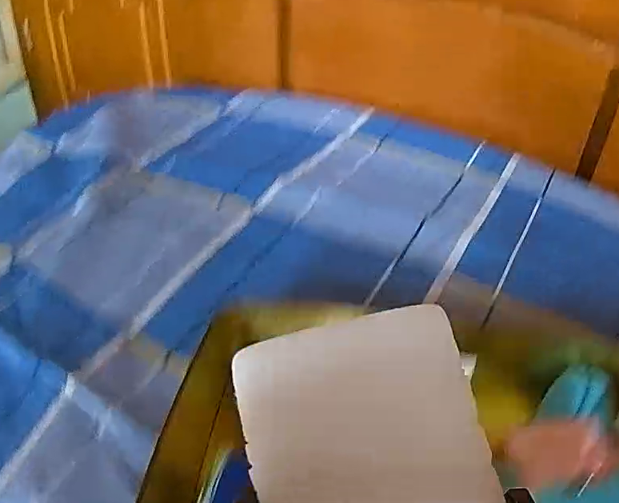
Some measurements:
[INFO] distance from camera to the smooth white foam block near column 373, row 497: 0.103 meters
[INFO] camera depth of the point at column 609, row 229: 0.395 meters
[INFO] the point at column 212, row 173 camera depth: 0.478 meters
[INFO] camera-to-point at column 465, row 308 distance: 0.327 meters
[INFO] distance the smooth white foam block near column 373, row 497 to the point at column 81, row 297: 0.321 meters
